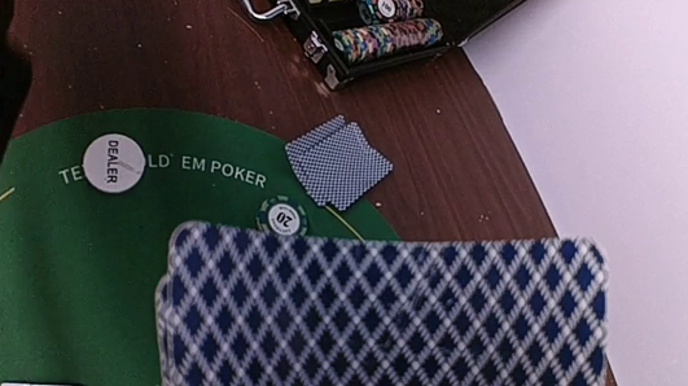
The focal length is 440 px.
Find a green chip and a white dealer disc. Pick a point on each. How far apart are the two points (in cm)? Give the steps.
Green chip: at (281, 216), depth ≈ 33.2 cm
White dealer disc: at (115, 159), depth ≈ 27.2 cm
Difference across the image ≈ 12.2 cm
Depth difference = 33.2 - 27.2 = 6.0 cm
Total distance = sqrt(difference across the image^2 + depth difference^2) = sqrt(12.2^2 + 6.0^2) = 13.6 cm
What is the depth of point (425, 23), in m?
0.505
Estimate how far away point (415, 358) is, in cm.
5.4
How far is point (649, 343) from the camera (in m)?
0.538
